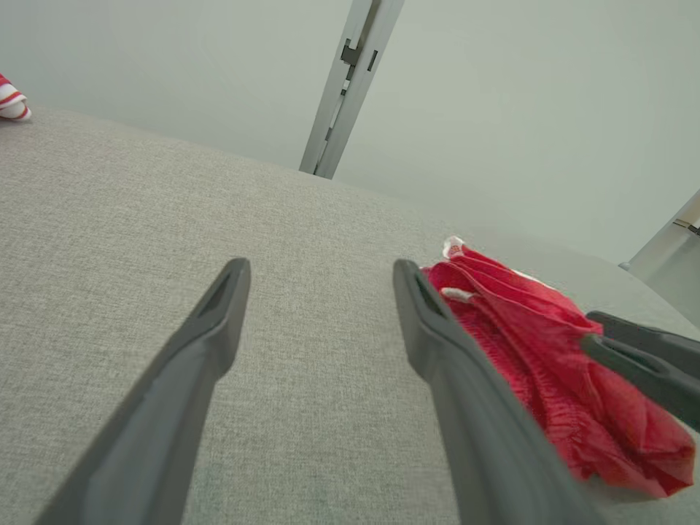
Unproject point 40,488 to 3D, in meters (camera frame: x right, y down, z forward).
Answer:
(-0.119, 0.088, 0.123)

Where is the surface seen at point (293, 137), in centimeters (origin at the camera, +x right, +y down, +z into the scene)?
(-11.0, -25.0, 69.1)

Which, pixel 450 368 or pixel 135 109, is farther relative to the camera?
pixel 135 109

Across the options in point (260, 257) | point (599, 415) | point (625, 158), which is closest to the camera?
point (599, 415)

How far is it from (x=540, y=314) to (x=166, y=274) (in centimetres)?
22.4

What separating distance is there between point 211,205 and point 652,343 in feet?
0.99

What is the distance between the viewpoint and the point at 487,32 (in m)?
0.64

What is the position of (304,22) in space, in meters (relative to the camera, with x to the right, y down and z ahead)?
(-0.074, -0.404, 0.573)

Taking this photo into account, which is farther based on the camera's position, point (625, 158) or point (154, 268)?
point (625, 158)

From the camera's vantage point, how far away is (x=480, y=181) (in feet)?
2.74

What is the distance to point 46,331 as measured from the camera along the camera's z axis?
0.529ft

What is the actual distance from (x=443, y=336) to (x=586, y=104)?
905mm

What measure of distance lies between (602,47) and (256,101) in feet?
2.20

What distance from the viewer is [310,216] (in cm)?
33.6

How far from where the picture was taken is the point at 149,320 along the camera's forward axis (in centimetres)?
18.8

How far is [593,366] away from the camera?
0.673 ft

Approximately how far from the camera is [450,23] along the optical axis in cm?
62.4

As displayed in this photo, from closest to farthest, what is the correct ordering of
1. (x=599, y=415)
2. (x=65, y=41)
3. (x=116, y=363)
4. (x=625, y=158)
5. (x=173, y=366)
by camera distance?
1. (x=173, y=366)
2. (x=116, y=363)
3. (x=599, y=415)
4. (x=65, y=41)
5. (x=625, y=158)

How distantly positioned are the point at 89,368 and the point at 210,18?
59.9 centimetres

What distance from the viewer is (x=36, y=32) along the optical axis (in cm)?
49.2

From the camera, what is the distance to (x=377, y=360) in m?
0.23

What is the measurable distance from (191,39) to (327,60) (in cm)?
23.5

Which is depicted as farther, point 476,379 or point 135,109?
point 135,109
